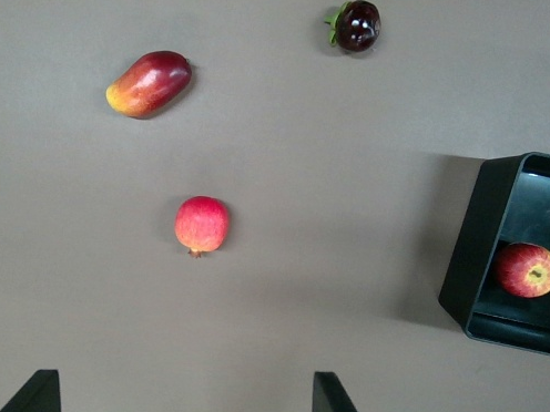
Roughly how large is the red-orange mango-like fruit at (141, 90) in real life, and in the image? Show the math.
True span ≈ 11.5 cm
Opposite edges: (118, 111), (182, 55)
Span in pixels = sqrt((182 - 118)^2 + (111 - 55)^2) = 85 px
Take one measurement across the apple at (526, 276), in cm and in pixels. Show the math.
True span ≈ 7.2 cm
Opposite edges: (526, 244), (526, 297)
Span in pixels = 297 - 244 = 53 px
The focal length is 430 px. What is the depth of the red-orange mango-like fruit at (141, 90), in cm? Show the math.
Distance = focal length * true span / span in pixels = 430 * 11.5 / 85 = 58.2 cm
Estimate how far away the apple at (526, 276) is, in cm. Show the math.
Distance = focal length * true span / span in pixels = 430 * 7.2 / 53 = 58.4 cm
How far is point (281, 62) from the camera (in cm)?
60.2
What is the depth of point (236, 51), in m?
0.603
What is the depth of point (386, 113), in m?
0.603
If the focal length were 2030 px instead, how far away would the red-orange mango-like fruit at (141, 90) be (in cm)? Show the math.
Distance = focal length * true span / span in pixels = 2030 * 11.5 / 85 = 274.6 cm
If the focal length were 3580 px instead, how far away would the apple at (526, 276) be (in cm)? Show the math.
Distance = focal length * true span / span in pixels = 3580 * 7.2 / 53 = 486.3 cm
